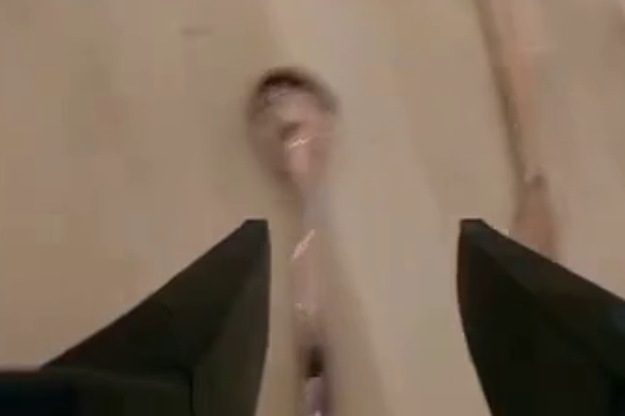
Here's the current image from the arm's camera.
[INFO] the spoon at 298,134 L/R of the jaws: left
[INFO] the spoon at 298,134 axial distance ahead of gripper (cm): 15.4
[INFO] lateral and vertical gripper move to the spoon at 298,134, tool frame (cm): left: 1.3, then down: 3.7
